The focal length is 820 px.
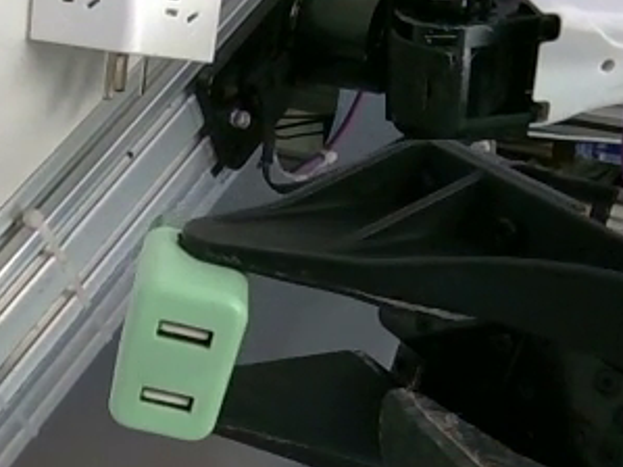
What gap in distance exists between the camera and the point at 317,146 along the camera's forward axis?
0.587 metres

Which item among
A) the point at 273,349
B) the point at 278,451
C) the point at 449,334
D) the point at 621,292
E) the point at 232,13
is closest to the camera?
the point at 621,292

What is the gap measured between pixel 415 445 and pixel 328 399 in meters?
0.105

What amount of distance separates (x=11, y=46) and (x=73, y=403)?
0.193 meters

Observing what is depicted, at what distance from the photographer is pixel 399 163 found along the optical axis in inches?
9.13

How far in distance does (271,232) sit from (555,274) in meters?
0.065

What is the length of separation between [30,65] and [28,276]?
9.8cm

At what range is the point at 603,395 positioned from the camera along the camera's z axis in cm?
20.4

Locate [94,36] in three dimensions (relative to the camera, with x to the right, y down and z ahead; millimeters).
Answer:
(-86, -78, 325)

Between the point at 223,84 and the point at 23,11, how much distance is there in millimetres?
150

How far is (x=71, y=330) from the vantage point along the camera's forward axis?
16.30 inches

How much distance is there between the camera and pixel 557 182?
84.0 centimetres

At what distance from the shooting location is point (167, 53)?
13.24 inches

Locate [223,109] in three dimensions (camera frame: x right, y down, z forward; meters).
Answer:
(-0.051, -0.071, 0.478)

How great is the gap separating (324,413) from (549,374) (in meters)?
0.059

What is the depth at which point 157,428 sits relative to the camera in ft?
0.618

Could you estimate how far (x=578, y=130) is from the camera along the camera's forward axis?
788 millimetres

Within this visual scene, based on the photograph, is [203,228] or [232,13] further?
[232,13]

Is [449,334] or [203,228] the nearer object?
[203,228]

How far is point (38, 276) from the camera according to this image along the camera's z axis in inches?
15.18

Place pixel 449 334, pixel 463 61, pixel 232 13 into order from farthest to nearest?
pixel 232 13 > pixel 463 61 > pixel 449 334

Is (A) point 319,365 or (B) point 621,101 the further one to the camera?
(B) point 621,101

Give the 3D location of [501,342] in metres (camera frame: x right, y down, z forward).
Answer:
(0.050, 0.030, 0.226)
